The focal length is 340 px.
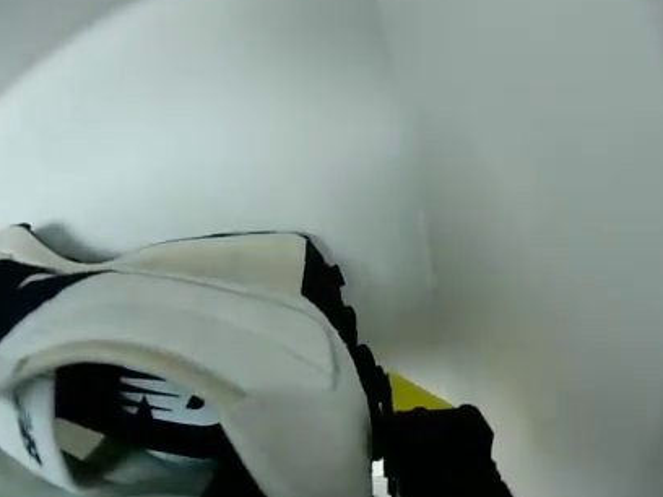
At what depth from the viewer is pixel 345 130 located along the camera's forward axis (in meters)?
0.139

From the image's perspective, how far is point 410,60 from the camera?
11.5 centimetres

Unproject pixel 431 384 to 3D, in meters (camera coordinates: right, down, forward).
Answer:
(0.049, 0.068, 0.156)

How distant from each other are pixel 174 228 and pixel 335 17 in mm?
123

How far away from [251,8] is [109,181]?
11.0 cm

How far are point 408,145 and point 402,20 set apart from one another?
0.054 meters

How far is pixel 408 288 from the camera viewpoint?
149 mm

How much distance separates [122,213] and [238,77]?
0.287 ft

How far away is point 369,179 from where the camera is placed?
0.142m

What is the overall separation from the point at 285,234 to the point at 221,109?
0.064m

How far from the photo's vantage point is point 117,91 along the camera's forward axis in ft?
0.457

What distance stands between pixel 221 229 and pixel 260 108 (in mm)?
57

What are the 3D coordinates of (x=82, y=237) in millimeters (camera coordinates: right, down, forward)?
(-139, -6, 153)

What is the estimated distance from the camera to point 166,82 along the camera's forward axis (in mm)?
138

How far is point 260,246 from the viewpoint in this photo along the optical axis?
0.138 metres

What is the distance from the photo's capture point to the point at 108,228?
15.1 cm

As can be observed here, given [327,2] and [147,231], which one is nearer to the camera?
[327,2]

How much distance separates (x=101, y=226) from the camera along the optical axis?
0.151 meters

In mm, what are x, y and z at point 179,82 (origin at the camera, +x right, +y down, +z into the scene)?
(-74, -79, 138)
